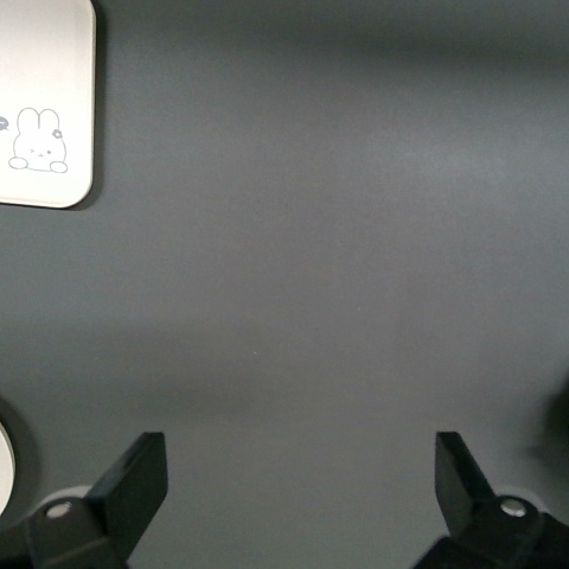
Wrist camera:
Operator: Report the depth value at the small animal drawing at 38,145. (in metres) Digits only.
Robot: 0.472
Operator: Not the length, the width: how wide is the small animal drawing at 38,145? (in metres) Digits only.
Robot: 0.050
